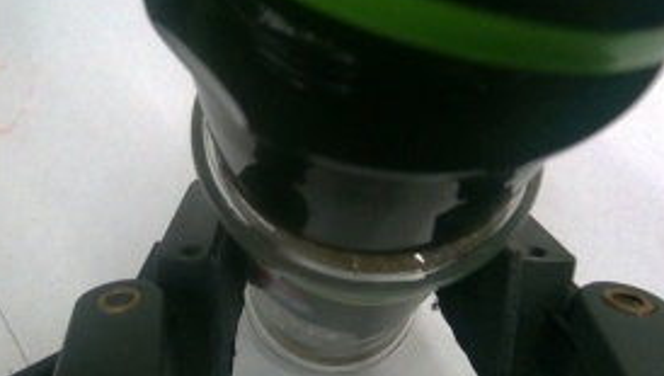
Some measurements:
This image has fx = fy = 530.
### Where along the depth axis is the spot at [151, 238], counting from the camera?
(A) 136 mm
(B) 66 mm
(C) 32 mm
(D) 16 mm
A

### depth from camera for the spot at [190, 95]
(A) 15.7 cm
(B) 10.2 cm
A

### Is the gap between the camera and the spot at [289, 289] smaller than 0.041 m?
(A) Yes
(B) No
B

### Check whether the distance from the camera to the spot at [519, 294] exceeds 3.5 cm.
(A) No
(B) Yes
B

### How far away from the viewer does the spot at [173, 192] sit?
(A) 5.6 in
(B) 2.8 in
A

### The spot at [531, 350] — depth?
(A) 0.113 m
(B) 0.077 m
B

